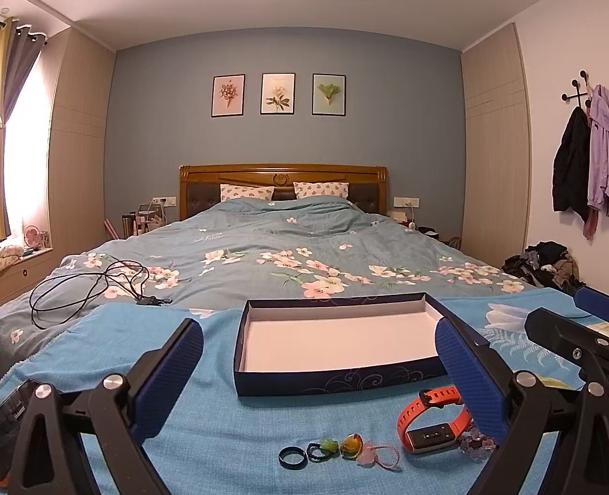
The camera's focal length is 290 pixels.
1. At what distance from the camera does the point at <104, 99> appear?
2.11 metres
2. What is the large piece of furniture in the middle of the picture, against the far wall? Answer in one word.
Bed
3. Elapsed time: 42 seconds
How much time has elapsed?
42 seconds
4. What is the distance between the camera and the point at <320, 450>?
0.20 metres
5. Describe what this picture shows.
A bedroom is seen from the foot of a bed with floral bedding, where an open shallow box, an orange-banded wristwatch or fitness band and some small trinkets lie on a blue cloth between dark gripper jaws.
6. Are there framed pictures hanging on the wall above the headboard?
Yes, framed pictures hang on the wall there.
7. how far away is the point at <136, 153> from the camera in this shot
2.33 metres
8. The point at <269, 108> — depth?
2.30 metres
